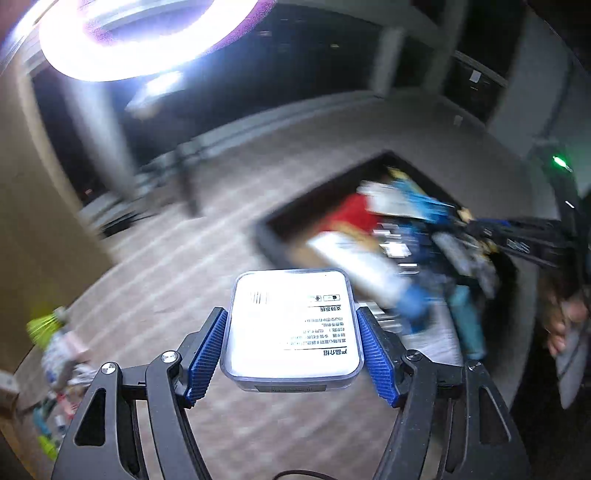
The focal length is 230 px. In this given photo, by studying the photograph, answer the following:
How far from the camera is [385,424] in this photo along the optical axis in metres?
0.200

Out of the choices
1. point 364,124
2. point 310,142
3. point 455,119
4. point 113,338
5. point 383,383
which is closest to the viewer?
point 383,383

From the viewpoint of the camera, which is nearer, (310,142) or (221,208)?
(221,208)

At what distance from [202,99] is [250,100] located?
109 mm

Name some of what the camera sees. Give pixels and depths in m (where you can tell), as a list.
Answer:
- clear case [294, 325]
- striped tabletop [166, 259]: 0.295 m

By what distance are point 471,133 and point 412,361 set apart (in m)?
1.144

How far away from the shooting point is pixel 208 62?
0.856 feet

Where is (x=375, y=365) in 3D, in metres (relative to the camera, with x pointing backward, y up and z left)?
(-0.079, -0.047, -0.034)

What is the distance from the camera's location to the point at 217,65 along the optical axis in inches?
10.82

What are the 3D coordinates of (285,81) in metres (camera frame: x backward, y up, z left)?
(-0.397, 0.365, 0.014)

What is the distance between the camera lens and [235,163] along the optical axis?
0.405m

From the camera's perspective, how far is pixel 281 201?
36.0 cm

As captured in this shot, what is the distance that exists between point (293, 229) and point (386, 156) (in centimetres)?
22.8

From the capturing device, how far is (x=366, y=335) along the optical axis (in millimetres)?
92

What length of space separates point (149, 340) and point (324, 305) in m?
0.255

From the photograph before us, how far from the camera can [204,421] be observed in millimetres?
193

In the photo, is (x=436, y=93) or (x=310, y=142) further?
(x=436, y=93)

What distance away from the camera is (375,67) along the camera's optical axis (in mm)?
545
